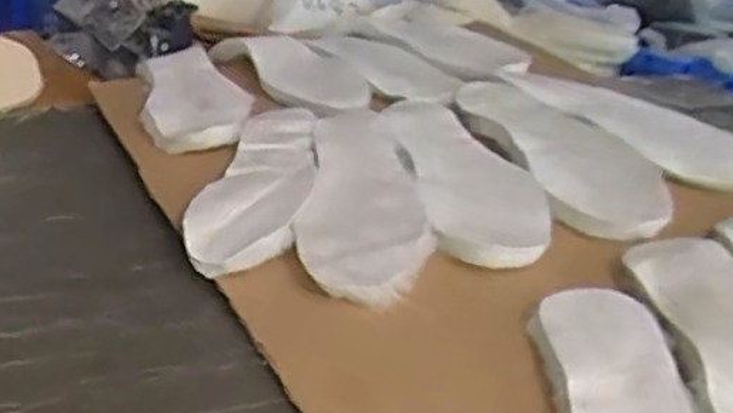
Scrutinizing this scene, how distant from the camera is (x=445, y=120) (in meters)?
0.791

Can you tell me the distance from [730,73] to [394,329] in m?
0.967

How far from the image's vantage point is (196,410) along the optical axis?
1.520 feet

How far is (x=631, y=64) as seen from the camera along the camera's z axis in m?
1.257

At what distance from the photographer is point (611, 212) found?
0.647 metres

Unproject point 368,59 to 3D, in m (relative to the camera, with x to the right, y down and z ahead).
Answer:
(0.001, -0.160, 0.919)

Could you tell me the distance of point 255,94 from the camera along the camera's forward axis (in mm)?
844

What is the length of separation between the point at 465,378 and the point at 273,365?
11.6 centimetres

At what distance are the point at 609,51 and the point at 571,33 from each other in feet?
0.205

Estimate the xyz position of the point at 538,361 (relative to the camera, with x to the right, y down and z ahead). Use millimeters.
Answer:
(102, 93, 507)

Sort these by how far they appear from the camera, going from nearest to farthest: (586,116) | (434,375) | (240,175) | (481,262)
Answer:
(434,375)
(481,262)
(240,175)
(586,116)

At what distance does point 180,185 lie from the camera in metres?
0.690

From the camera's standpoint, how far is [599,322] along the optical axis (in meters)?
0.526

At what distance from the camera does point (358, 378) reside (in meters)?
0.495

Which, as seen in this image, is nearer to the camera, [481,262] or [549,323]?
[549,323]

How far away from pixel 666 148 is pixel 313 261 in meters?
0.352

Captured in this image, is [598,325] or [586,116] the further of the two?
[586,116]

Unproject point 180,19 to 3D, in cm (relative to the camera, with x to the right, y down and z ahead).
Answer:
(-21.3, -21.4, 94.1)

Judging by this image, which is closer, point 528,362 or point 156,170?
point 528,362

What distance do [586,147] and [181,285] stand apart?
14.56 inches

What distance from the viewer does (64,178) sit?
2.349 ft

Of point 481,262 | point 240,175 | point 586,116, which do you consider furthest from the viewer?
point 586,116

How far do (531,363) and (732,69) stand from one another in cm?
95.1
